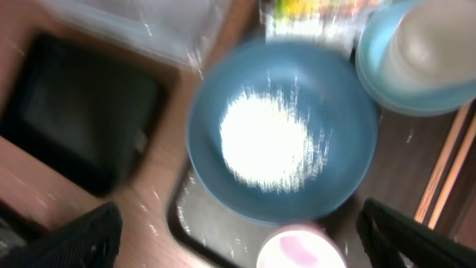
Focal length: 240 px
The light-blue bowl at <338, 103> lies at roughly 27.2 centimeters from the camera.
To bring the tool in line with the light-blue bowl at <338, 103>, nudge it right.
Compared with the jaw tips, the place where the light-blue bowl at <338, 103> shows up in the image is higher.
